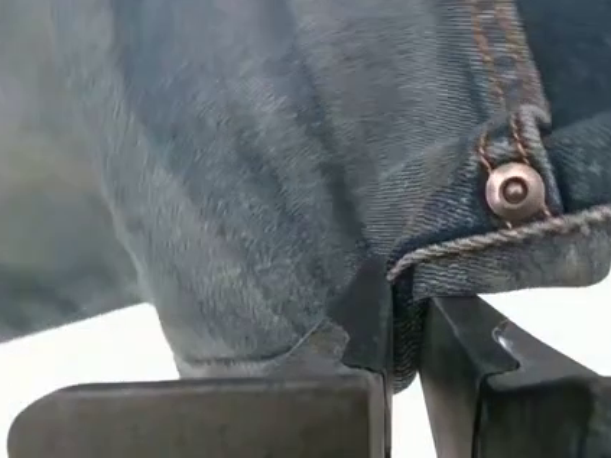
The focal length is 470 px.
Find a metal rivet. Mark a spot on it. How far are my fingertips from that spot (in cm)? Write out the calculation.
Where the fingertips would meet: pixel (403, 283), depth ~ 11.0 cm
Metal rivet: pixel (514, 191), depth ~ 8.8 cm
Forward = object depth - fingertip depth = 8.8 - 11.0 = -2.2 cm
Right of the fingertips ~ 1.9 cm
Down from the fingertips ~ -2.1 cm
Distance = sqrt(forward**2 + right**2 + down**2) = sqrt((-2.2)**2 + 1.9**2 + (-2.1)**2) = 3.6 cm
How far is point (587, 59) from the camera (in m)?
0.09
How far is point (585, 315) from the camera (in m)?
0.27
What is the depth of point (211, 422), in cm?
3.5
